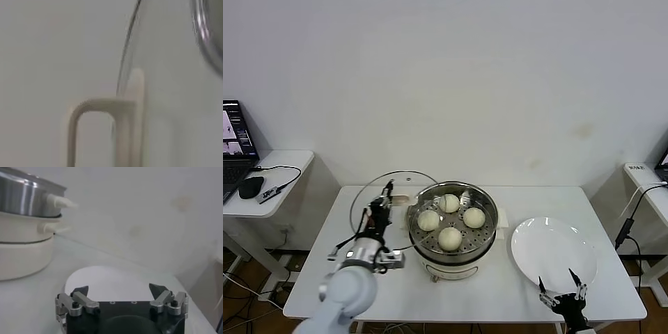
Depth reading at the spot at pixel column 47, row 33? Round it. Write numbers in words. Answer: Twenty-two inches.
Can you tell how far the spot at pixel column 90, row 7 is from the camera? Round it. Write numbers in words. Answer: Twenty-three inches.
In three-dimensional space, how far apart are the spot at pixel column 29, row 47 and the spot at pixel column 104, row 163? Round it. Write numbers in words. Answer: Nine inches.
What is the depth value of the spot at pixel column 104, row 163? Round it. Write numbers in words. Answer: Twenty-two inches.
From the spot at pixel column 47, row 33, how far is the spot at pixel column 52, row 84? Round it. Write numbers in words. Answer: Three inches.
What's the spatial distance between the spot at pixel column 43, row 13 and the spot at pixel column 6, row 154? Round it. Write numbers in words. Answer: Ten inches.
